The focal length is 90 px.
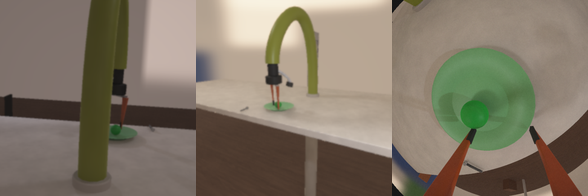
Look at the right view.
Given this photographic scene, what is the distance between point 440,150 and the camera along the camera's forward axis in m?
0.182

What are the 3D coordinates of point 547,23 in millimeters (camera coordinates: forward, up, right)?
(78, 122, 87)

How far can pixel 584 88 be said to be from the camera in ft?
0.302

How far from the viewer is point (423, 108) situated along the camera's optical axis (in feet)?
0.496

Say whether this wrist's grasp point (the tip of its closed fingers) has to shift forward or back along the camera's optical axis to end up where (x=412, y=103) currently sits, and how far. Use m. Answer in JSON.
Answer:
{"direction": "forward", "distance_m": 0.046}

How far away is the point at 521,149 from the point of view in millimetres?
142

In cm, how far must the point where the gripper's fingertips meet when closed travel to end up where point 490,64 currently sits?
8.6

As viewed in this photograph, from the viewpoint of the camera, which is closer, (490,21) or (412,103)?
(490,21)

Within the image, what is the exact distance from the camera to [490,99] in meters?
0.120

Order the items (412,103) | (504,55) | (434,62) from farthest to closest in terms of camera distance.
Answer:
(412,103), (434,62), (504,55)

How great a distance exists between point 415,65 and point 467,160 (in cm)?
25.1

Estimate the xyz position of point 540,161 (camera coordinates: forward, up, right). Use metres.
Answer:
(1.191, -1.316, 0.983)

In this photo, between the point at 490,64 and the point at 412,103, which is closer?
the point at 490,64

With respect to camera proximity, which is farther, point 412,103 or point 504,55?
point 412,103

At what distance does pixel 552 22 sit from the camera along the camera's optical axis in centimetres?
7.5

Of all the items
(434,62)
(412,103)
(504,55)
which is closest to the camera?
(504,55)

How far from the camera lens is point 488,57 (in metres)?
0.095

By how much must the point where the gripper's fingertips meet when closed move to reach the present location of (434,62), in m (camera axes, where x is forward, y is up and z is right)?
(0.011, 0.104, -0.117)

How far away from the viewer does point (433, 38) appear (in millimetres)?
110

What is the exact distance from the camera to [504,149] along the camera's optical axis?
0.147 m

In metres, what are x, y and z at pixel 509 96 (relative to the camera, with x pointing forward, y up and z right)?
(0.113, 0.002, 0.025)

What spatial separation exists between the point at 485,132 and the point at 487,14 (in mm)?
191

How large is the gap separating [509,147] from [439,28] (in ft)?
0.861

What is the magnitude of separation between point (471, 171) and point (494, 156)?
12.1cm

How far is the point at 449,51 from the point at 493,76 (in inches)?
3.32

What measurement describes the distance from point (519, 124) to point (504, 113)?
27 millimetres
